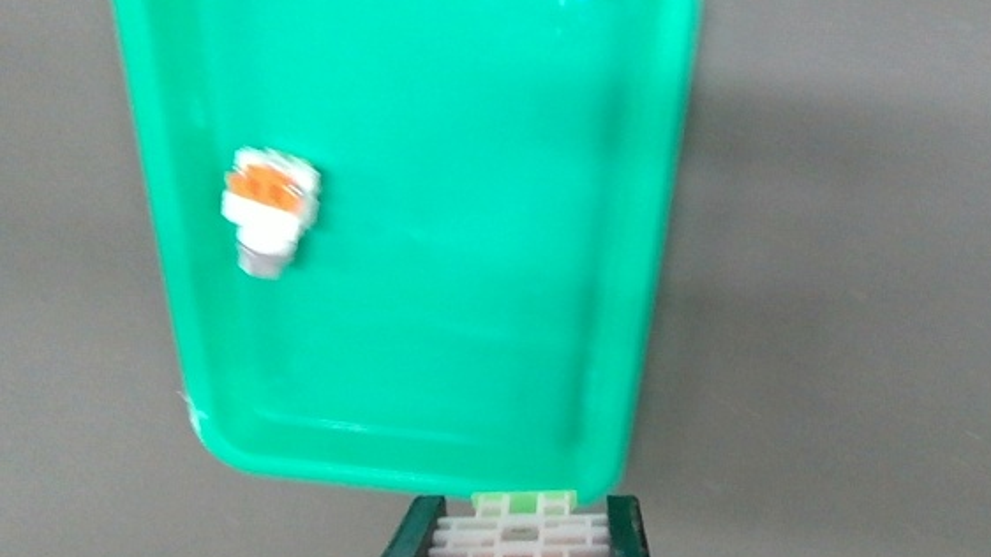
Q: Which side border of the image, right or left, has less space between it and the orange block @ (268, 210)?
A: left
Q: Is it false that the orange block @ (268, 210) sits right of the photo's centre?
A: yes
